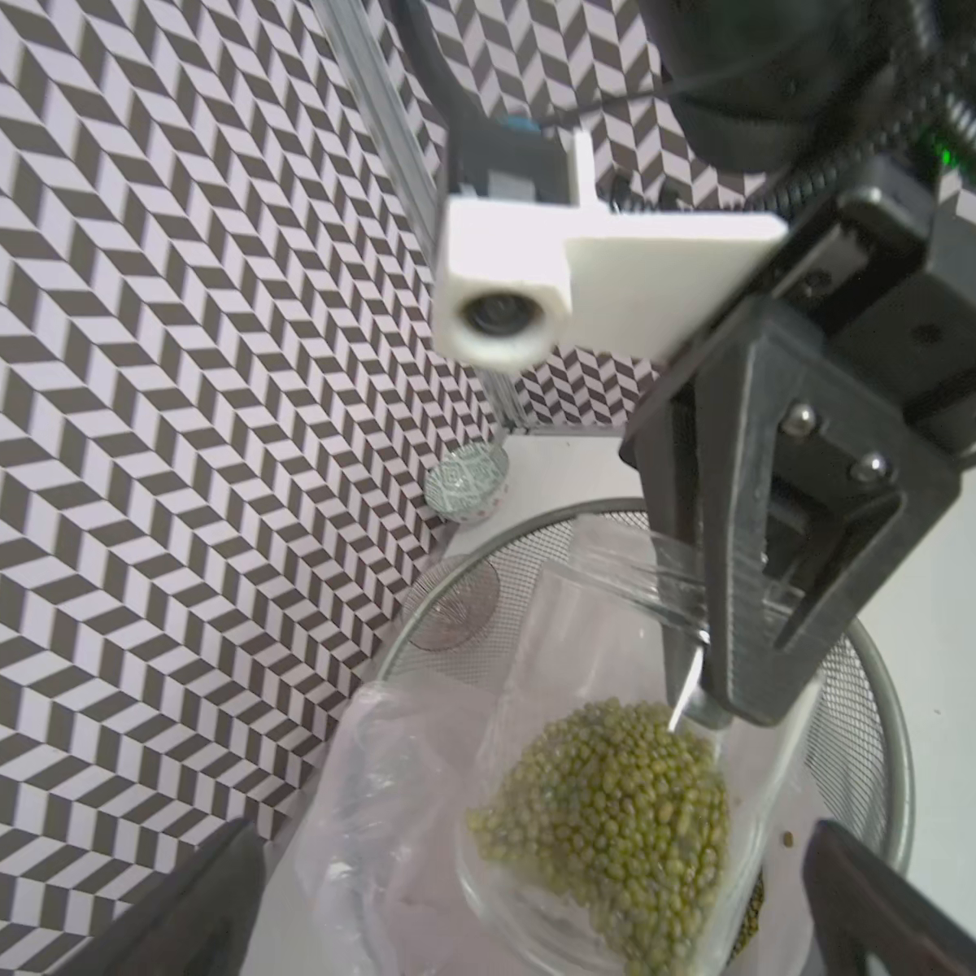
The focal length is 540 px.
To grasp the patterned bowl at (465, 482), what opening width is needed? I need it in centimeters.
9 centimeters.

